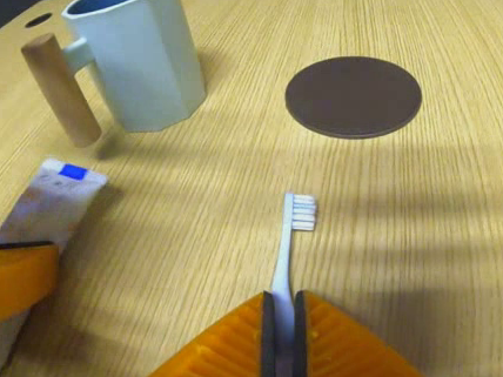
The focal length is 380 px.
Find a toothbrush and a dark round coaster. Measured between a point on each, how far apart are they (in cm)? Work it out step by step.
Toothbrush: pixel (299, 202), depth ≈ 17.9 cm
Dark round coaster: pixel (350, 96), depth ≈ 23.5 cm
Offset in the image plane ≈ 7.4 cm
Depth offset = 23.5 − 17.9 = 5.6 cm
Total distance = √(offset in the image plane² + depth offset²) = √(7.4² + 5.6²) = 9.3 cm
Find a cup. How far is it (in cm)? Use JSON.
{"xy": [126, 18], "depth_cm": 17.5}
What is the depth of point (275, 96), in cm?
24.8
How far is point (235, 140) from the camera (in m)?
0.22
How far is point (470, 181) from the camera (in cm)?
17.5
